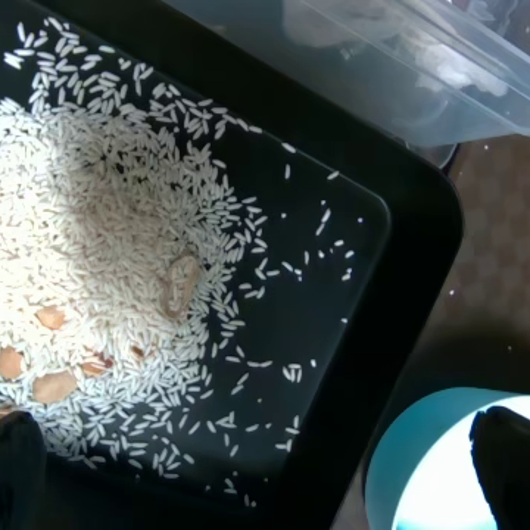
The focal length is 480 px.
From the fingertips, the distance to the black tray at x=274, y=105 comes to 142 mm.
The TCP must translate sideways to align with the light blue bowl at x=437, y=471, by 98 mm to the right.
The distance from the camera to the light blue bowl comes out to 252 mm.
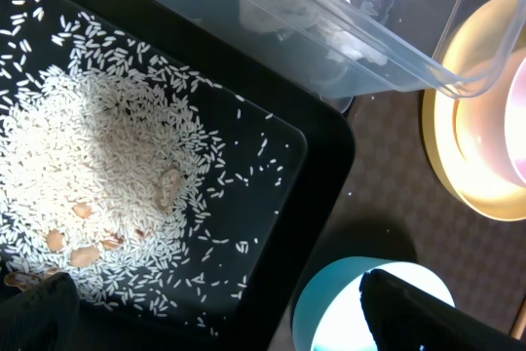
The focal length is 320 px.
From the fingertips, the distance to the light blue bowl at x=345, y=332 comes to 214 mm.
The TCP must translate sideways to align with the black tray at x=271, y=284, by 38 mm to the right.
The distance from the camera to the black tray comes out to 217 mm.
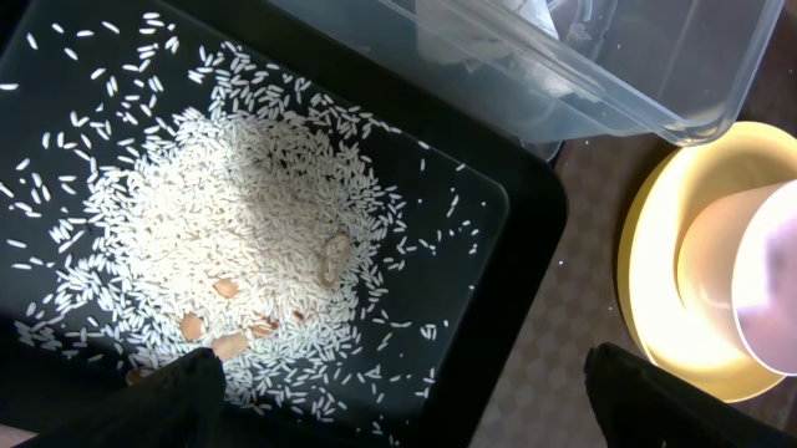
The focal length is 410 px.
From the fingertips, the distance to the yellow plate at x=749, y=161 comes to 309 mm.
The TCP must translate sideways to align with the black tray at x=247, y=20, by 69 mm to the left.
The distance from the camera to the black tray comes out to 181 mm.
